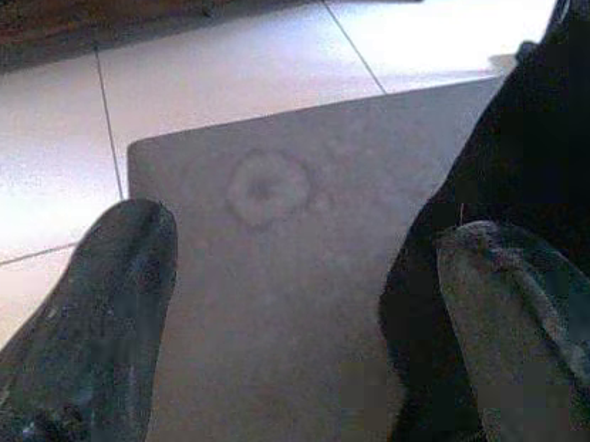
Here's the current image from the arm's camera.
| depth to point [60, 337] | 0.063 meters. |
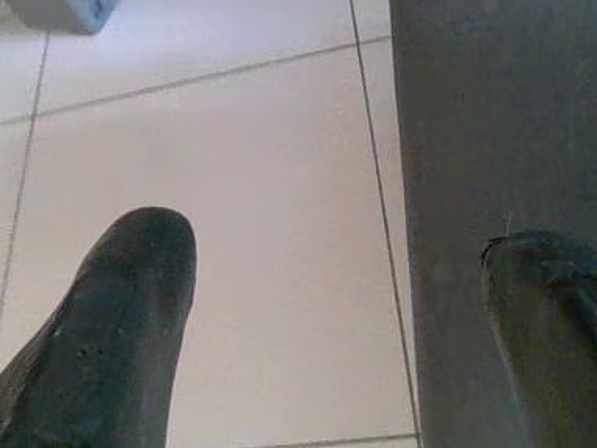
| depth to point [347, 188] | 0.889 meters. |
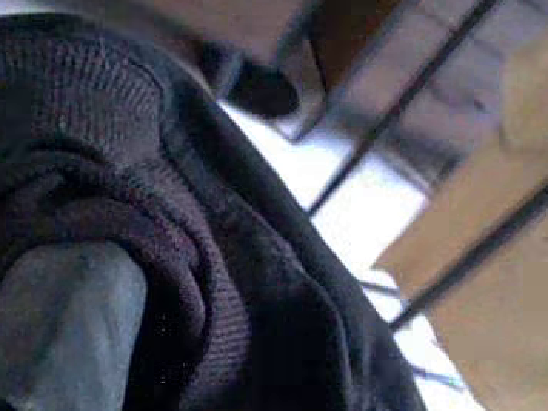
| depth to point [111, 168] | 0.091 meters. |
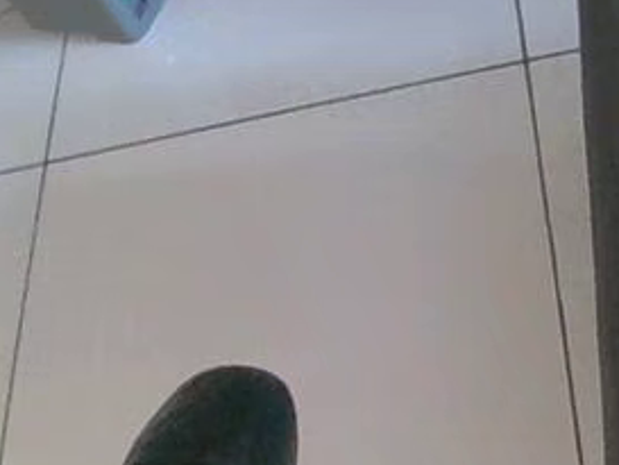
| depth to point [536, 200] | 0.899 meters. |
